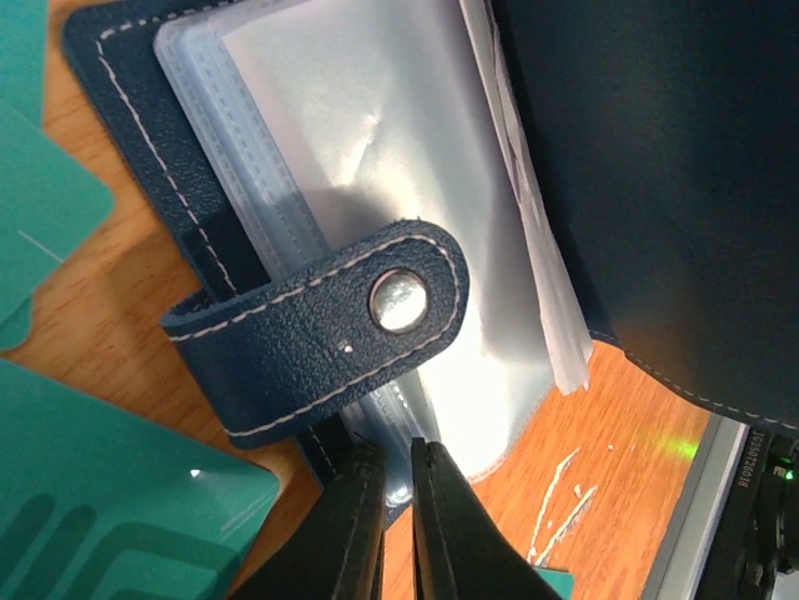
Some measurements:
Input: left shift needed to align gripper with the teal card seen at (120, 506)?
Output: yes
